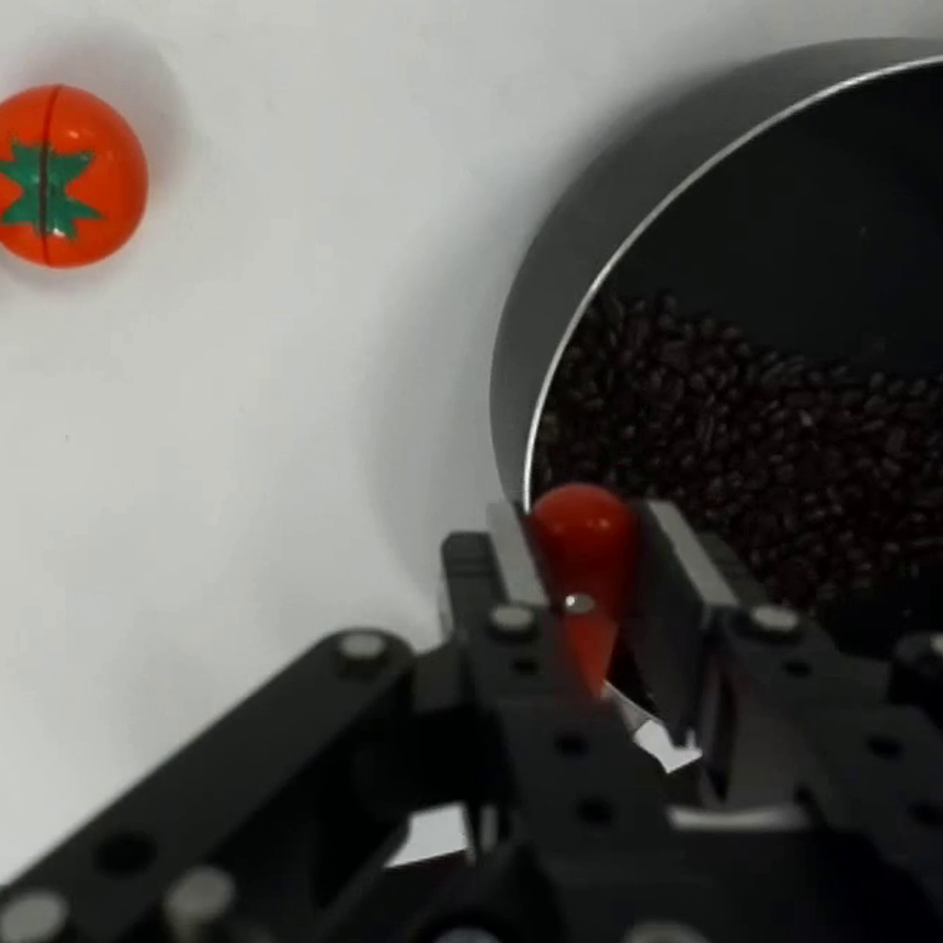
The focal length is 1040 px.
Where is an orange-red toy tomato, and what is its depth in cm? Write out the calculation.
Position in the image: (59, 175)
Opposite edges: (58, 86), (58, 266)
Span in pixels = 266 - 86 = 180 px
True span ≈ 5.7 cm
Distance from the camera = focal length * true span / span in pixels = 1040 * 5.7 / 180 = 32.9 cm
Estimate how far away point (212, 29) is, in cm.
35.9
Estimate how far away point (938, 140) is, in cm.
38.3
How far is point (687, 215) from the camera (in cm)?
39.7
